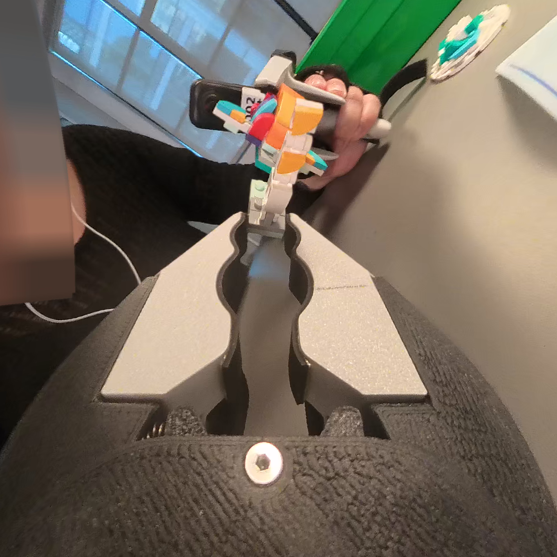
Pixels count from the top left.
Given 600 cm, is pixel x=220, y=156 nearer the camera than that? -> yes
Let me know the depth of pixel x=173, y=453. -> 5.4 cm
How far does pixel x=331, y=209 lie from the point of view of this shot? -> 32.0 cm
